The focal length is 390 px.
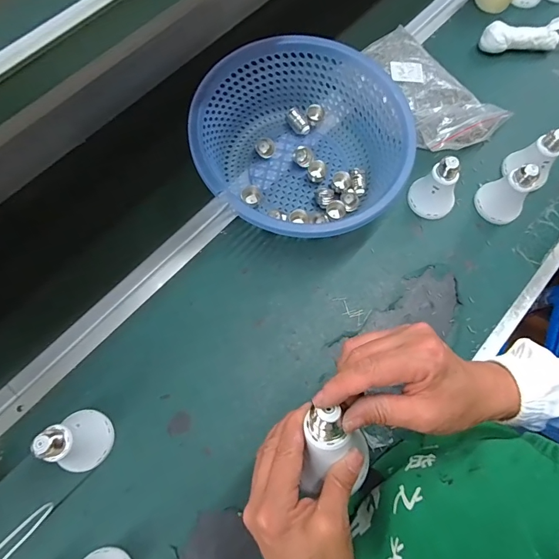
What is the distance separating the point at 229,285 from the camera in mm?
529

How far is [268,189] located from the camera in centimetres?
57.0

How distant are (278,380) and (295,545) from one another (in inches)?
9.68

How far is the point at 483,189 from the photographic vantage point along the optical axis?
55.2 cm

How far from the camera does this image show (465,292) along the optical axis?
1.701 feet

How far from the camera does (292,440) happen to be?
273mm

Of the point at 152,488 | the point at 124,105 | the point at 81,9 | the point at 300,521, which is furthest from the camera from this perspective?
the point at 81,9

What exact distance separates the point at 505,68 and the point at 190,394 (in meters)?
0.737

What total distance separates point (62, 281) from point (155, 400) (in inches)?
14.61

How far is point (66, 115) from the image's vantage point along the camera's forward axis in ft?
1.878

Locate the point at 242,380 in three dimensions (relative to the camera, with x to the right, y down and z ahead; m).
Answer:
(-0.044, 0.125, 0.488)

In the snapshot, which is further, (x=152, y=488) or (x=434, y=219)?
(x=434, y=219)

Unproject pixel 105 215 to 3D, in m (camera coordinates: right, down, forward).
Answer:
(-0.334, -0.123, 0.779)

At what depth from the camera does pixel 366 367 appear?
0.797ft

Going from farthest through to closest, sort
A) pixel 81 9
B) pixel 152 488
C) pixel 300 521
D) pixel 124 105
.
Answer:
pixel 81 9 → pixel 124 105 → pixel 152 488 → pixel 300 521

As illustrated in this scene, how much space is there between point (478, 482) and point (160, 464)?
35.8 cm

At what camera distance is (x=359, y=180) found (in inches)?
21.75

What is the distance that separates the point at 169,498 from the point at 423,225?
1.544ft

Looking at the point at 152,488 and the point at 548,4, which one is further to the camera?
the point at 548,4

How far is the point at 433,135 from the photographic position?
568 millimetres

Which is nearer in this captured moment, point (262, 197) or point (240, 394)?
point (240, 394)

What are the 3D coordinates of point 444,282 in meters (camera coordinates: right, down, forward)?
(0.225, 0.004, 0.524)

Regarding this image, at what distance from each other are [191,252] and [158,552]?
13.82 inches
